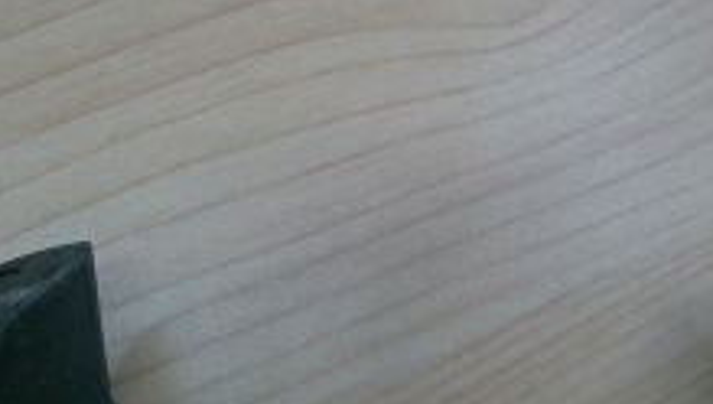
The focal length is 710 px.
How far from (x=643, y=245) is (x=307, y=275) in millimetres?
52

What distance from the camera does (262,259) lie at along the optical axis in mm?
107

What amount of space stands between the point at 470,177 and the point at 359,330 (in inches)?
1.22

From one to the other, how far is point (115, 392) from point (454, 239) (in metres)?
0.05

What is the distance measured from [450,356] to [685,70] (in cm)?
6.7

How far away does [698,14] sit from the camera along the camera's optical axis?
130 mm

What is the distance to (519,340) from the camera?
0.10 m

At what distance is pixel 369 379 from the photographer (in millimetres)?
98

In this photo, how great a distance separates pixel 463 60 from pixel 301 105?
0.097 ft

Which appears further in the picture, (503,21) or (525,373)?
(503,21)

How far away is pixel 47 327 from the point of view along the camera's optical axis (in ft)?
0.24

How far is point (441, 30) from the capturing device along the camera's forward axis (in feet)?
0.42

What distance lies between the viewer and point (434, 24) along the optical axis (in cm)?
12.9

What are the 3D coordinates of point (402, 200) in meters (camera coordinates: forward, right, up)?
(0.112, 0.007, 0.000)

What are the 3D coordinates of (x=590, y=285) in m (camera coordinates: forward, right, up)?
(0.104, 0.035, -0.012)

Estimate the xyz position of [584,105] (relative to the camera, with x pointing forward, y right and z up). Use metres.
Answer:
(0.120, 0.039, 0.016)

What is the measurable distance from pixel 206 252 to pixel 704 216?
78 mm

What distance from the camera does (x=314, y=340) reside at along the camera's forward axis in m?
0.10

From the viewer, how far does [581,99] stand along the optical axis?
12.1 cm

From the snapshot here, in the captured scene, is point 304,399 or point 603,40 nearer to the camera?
point 304,399
